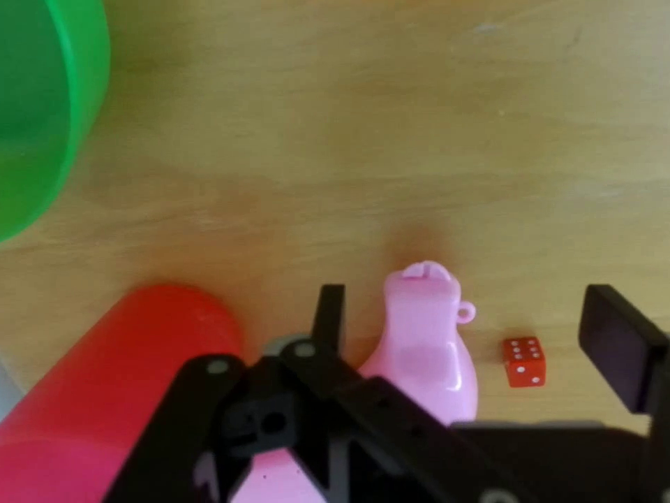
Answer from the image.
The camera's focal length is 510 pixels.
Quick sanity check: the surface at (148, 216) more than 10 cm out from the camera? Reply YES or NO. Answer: YES.
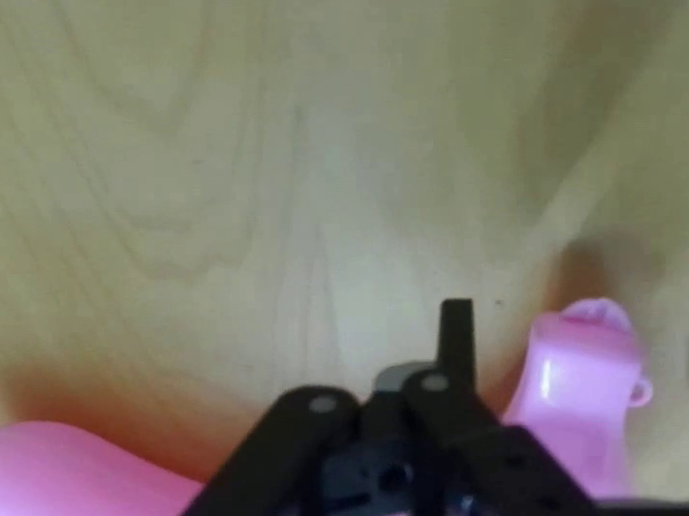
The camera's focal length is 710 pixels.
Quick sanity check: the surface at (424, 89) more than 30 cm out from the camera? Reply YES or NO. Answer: NO.
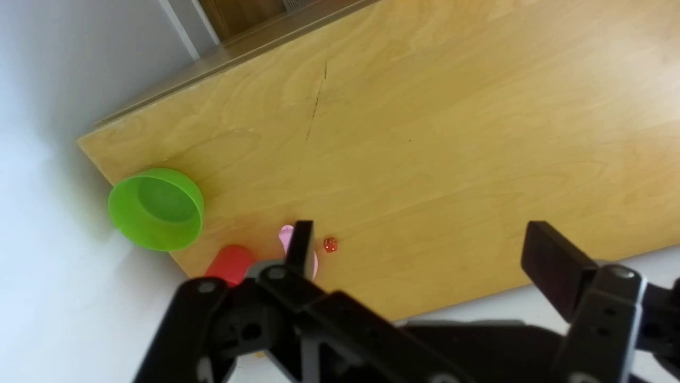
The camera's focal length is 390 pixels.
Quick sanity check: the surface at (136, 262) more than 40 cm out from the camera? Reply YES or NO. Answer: YES.
